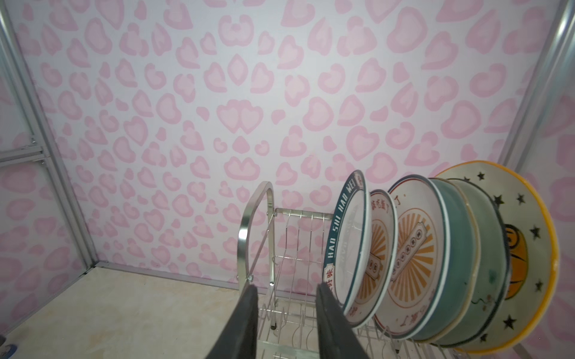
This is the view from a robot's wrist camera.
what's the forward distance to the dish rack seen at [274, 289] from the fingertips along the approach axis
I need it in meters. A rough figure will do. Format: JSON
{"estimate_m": 0.27}
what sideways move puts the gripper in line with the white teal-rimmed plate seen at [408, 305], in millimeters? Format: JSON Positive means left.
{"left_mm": -150}
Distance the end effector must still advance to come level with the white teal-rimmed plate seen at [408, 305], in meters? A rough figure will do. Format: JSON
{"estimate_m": 0.09}
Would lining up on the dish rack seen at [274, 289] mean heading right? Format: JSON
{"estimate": false}
